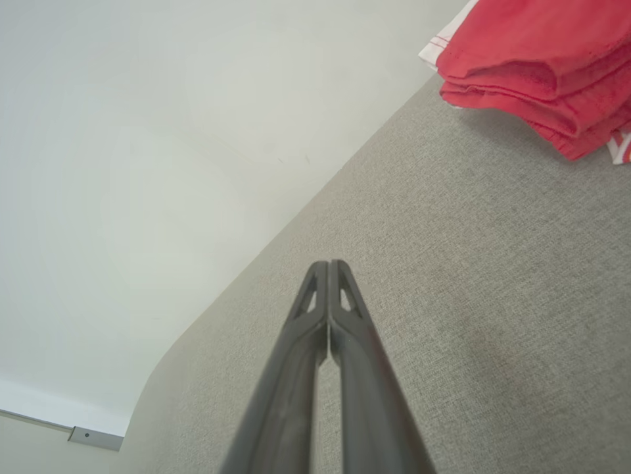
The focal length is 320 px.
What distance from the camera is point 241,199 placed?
24.67 inches

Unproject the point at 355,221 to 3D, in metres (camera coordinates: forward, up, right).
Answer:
(0.357, 0.017, 0.045)

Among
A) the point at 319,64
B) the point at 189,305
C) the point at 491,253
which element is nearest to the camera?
the point at 491,253

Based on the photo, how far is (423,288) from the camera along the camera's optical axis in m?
0.217

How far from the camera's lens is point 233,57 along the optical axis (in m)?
0.518

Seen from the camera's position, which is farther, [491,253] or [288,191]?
[288,191]

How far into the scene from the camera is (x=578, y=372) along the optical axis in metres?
0.125

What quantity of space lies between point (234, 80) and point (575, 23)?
18.79 inches

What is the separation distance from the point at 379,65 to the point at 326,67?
0.084 meters

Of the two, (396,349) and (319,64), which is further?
(319,64)

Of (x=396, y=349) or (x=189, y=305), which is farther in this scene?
(x=189, y=305)

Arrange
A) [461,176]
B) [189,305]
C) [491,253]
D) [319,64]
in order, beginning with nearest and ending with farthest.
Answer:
[491,253] < [461,176] < [319,64] < [189,305]

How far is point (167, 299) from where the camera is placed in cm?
73.7

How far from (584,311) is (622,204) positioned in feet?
0.195

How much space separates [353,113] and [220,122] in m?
0.222

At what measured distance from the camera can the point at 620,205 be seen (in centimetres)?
14.7

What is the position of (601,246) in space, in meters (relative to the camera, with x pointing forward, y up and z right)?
(0.144, -0.004, 0.140)

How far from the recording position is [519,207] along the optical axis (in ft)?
0.635

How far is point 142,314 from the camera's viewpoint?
0.757 meters

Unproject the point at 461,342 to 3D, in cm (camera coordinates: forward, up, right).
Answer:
(17.3, -6.0, 8.4)

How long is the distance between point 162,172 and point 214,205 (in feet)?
0.333

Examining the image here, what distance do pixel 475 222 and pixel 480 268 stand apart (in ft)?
0.130

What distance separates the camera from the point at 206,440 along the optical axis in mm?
329
